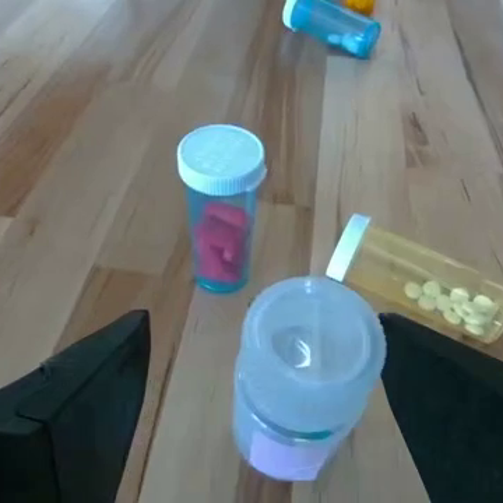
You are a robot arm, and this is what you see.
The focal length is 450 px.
1. If the rule is 'grab the yellow bottle located at (426, 280) unless it is farther from the camera than the upright pale bottle located at (301, 376)', should the yellow bottle located at (426, 280) be grabbed?
no
2. A tray lid slides in from the camera's right side. Which is hidden first: the yellow bottle located at (426, 280) or the upright pale bottle located at (301, 376)?
the yellow bottle
3. A gripper starting at the camera moves straight at a fixed speed. Which of the yellow bottle located at (426, 280) or the upright pale bottle located at (301, 376) takes more time to reach?
the yellow bottle
4. If the upright pale bottle located at (301, 376) is dragged toward the yellow bottle located at (426, 280), which side of the upright pale bottle located at (301, 376) leads, right or left?
right
